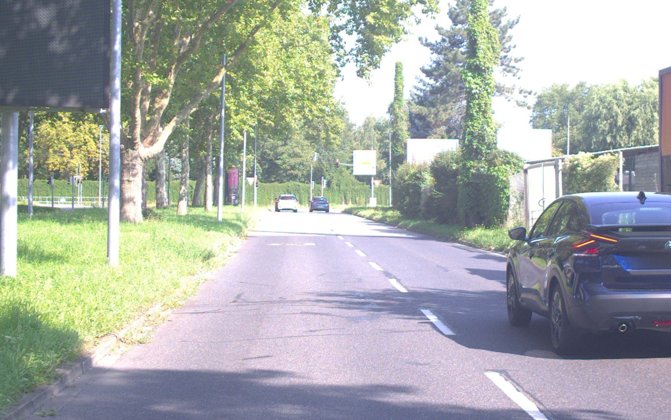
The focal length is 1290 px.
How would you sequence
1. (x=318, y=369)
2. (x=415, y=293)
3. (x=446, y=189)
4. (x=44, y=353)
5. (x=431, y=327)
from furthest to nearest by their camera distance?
(x=446, y=189), (x=415, y=293), (x=431, y=327), (x=318, y=369), (x=44, y=353)

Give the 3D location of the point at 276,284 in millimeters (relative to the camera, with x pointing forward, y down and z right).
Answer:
(20505, 1175, -940)

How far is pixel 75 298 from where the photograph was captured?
44.7ft

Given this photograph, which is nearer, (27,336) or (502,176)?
(27,336)

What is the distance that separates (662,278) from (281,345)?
3.75 metres

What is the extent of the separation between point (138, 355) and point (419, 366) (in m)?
2.69

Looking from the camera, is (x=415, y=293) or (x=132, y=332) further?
(x=415, y=293)

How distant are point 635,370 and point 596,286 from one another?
2.51 ft

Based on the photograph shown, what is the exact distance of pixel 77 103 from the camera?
1614 cm

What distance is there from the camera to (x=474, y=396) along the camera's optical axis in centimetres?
955

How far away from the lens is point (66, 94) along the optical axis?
634 inches

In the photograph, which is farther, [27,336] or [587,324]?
[587,324]

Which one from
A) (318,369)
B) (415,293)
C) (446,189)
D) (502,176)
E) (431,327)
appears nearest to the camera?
(318,369)

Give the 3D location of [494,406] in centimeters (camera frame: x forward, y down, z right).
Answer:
(906, 137, 112)

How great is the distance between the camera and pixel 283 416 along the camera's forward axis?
28.3ft

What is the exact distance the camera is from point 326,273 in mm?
23555

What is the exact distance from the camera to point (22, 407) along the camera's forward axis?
333 inches

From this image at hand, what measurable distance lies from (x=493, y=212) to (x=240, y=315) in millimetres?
28438

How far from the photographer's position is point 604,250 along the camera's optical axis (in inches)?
440

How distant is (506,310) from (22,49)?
6.89 m

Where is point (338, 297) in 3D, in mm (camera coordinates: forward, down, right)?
(18208, 1225, 46)

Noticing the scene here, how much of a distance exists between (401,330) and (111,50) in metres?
5.34

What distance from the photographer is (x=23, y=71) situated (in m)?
15.9
